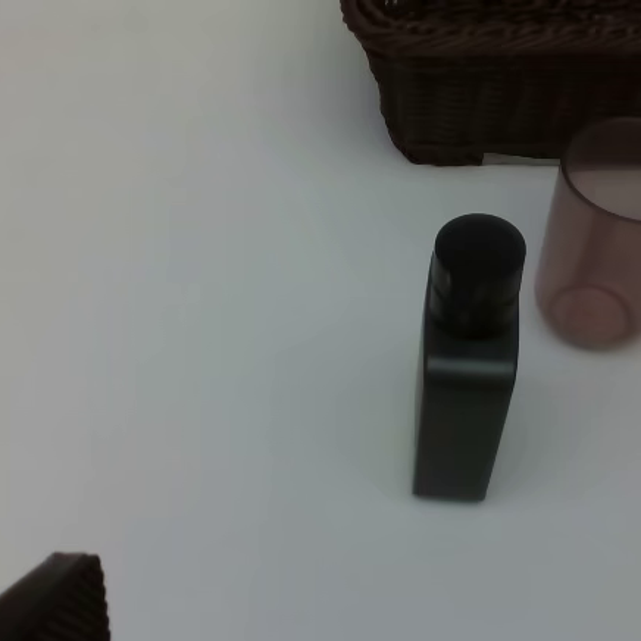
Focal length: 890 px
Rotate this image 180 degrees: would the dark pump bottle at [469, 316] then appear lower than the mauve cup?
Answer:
No.
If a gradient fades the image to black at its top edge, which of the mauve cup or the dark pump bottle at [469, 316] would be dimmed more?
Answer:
The mauve cup.
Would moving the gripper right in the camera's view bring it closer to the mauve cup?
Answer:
Yes.
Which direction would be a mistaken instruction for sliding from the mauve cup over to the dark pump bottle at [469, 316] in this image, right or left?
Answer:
Right.
